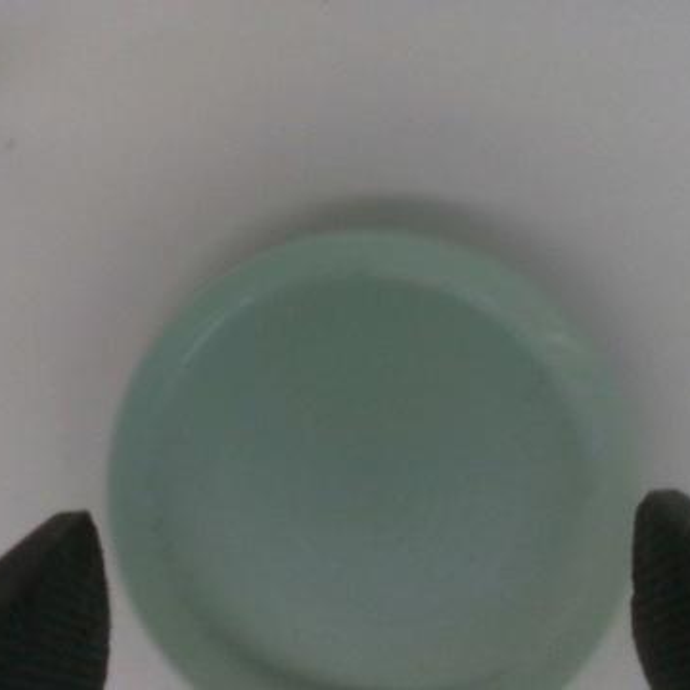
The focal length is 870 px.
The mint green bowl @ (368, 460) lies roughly twenty centimetres from the fingertips.
